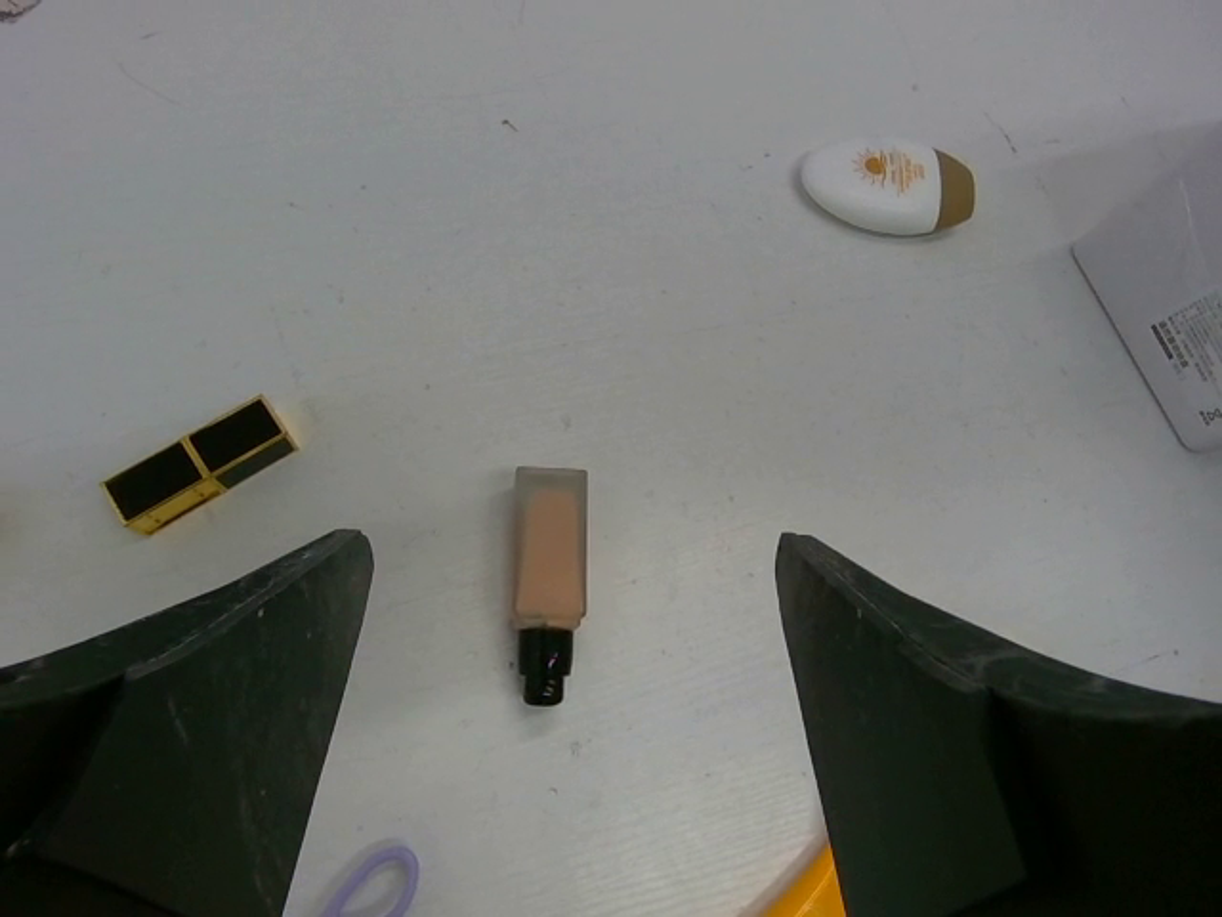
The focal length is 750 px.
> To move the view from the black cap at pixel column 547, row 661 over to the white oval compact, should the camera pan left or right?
Right.
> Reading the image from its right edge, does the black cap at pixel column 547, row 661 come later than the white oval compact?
Yes.
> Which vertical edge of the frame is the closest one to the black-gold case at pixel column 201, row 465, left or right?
Left.
